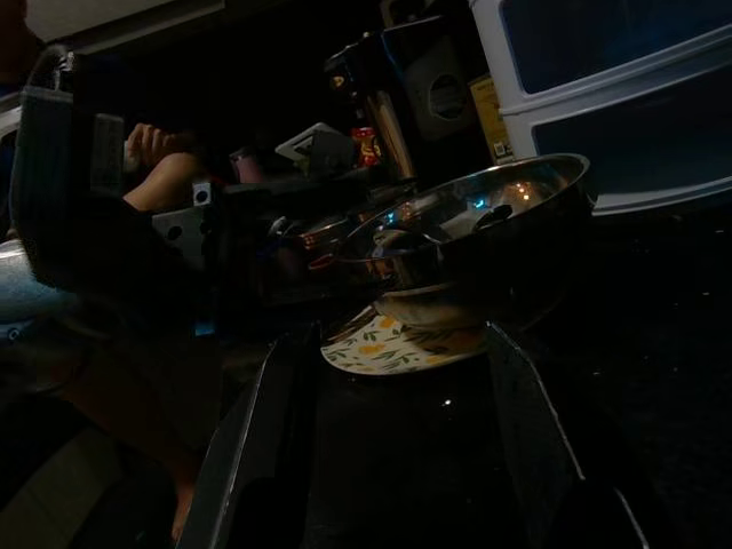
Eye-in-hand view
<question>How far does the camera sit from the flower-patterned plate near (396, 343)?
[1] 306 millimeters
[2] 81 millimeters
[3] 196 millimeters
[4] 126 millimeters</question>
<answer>1</answer>
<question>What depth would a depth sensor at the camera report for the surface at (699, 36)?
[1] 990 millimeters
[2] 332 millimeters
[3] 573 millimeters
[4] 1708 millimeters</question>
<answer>2</answer>
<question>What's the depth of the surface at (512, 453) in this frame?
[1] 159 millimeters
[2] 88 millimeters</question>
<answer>2</answer>
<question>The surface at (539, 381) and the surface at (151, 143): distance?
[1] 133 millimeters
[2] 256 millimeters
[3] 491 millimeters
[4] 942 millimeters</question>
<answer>4</answer>
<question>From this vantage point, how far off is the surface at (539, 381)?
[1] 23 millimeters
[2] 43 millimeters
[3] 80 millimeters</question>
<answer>3</answer>
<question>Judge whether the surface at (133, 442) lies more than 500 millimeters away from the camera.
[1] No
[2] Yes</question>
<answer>2</answer>
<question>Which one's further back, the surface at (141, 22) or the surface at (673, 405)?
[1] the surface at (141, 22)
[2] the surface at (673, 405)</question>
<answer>1</answer>
